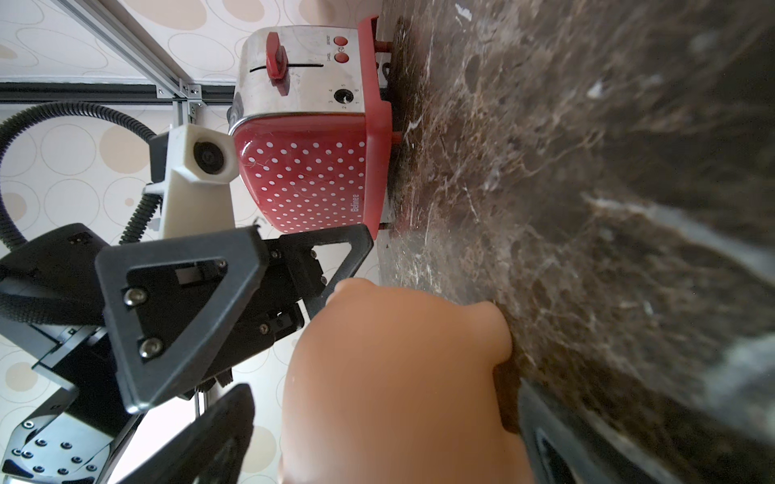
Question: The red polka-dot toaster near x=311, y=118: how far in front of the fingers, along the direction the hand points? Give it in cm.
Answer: ~23.2 cm

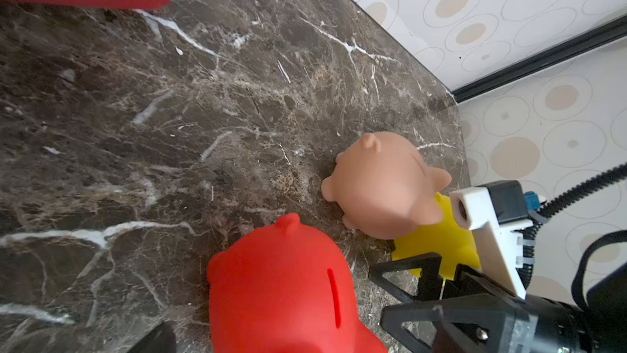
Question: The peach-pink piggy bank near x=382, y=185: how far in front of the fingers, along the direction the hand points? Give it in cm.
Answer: ~17.9 cm

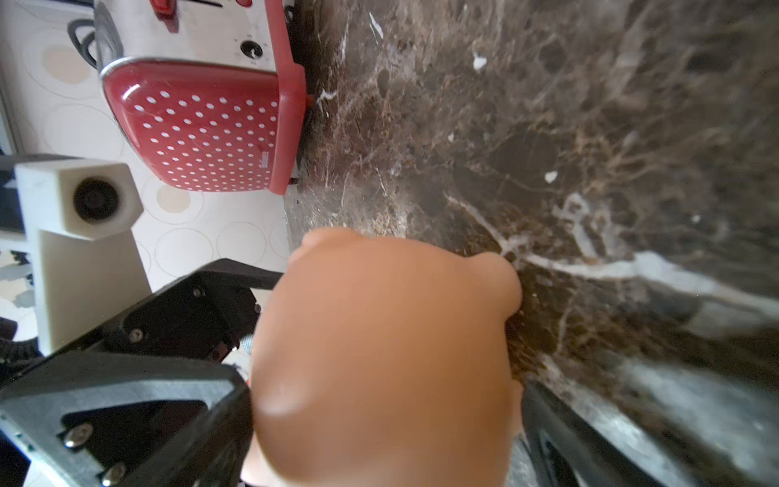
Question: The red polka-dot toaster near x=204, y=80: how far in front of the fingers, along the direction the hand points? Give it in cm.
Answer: ~22.8 cm

